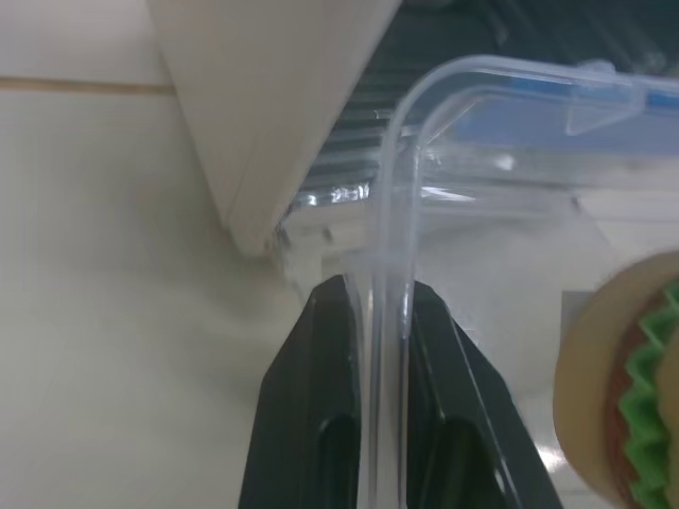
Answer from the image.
- point (170, 118) depth beyond point (500, 384) (inches): 5.7
- d(point (657, 355), point (164, 79)) (inches): 9.4
- camera depth of point (620, 475) (inches): 3.3
- point (164, 79) range from camera (inches): 8.7
- d(point (170, 118), point (500, 384)) (inches): 8.0
- point (67, 92) compared to point (657, 355), nearer: point (657, 355)
- measured depth of point (293, 337) (inches): 2.8
